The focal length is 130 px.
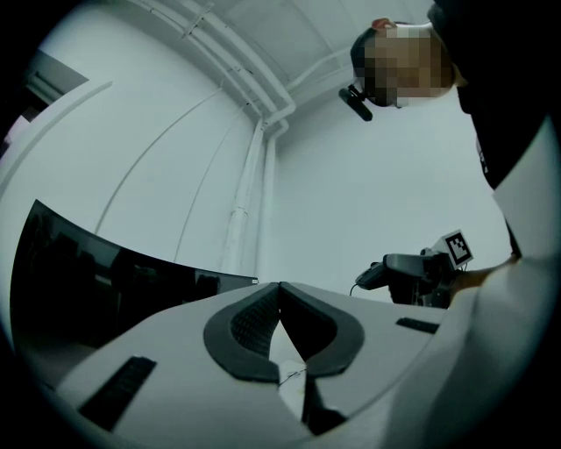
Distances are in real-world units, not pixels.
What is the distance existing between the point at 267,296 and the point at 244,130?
52.28 inches

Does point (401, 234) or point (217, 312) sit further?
point (401, 234)

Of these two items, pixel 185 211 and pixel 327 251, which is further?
pixel 327 251

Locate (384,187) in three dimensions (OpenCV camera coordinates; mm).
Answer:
(658, -228, 700)

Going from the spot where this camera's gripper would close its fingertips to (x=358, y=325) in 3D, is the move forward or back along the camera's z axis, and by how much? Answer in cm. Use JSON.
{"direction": "back", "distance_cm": 6.3}

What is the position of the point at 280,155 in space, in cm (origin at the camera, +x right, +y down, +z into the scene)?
(-0.9, -84.2, 154.3)

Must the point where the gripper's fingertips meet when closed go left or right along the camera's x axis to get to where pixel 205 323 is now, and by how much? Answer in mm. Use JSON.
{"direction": "left", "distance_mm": 45}

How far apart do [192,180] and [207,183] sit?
3.23 inches

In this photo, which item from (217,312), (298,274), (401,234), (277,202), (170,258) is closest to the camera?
(217,312)

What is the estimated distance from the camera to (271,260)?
99.6cm

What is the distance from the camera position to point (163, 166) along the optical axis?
1.439ft

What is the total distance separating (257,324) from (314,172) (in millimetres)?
1189

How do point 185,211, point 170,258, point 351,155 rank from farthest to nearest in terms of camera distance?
point 351,155 → point 185,211 → point 170,258

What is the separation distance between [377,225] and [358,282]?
2.008ft

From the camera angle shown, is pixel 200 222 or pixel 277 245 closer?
pixel 200 222

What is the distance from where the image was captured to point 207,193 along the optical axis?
0.612 meters

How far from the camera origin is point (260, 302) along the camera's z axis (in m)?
0.080

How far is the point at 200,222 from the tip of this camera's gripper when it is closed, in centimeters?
57.9

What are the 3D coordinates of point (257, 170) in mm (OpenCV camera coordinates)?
(-192, -431, 1031)

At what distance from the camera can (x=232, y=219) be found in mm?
633

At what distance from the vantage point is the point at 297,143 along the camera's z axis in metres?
1.440

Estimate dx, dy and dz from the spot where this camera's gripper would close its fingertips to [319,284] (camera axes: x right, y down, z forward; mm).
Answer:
(221, 311, 613)

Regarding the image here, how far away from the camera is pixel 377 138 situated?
2.739ft

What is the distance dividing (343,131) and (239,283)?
150.9cm

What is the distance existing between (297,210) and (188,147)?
0.843m

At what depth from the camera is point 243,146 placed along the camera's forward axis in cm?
95.1

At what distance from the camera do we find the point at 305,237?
90.9 cm
